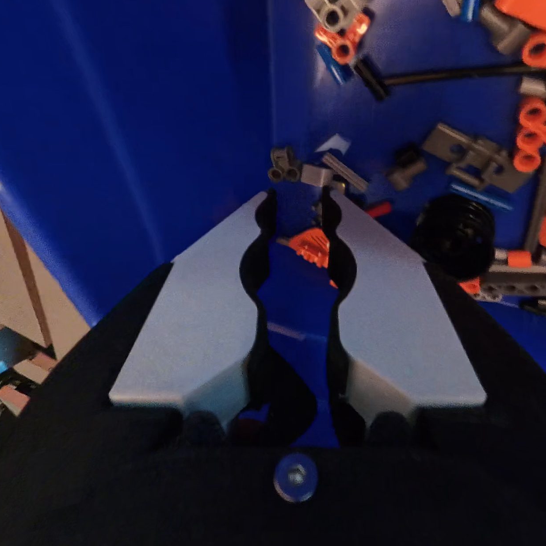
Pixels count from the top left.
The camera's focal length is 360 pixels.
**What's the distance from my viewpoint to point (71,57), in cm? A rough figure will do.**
7 cm

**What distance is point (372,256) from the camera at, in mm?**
95 mm

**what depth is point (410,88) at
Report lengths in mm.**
113 mm

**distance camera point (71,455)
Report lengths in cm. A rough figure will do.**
6 cm

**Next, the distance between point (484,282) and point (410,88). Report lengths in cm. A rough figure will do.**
9 cm

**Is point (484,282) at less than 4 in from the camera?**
no

